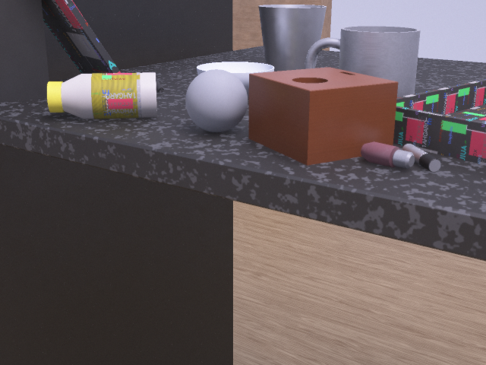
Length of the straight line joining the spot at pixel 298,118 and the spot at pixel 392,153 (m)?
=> 0.08 meters
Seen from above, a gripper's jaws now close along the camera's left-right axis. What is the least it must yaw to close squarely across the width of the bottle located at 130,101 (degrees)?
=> 82°
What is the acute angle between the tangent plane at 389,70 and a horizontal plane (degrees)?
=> 90°
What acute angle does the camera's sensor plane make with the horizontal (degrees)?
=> 71°
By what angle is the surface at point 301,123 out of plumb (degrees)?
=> 0°
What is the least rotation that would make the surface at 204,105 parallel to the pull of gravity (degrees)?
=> 3°
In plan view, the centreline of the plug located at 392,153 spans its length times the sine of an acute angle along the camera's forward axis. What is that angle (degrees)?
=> 44°
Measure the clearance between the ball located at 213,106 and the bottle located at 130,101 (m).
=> 0.04 meters
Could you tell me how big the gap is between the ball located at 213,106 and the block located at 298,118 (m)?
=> 0.01 meters
